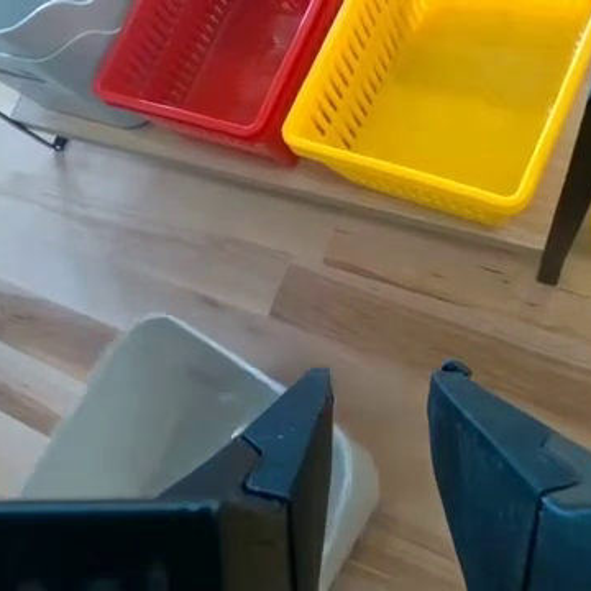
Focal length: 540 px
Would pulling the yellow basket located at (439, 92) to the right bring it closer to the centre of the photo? no
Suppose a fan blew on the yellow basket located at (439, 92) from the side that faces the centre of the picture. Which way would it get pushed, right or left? right
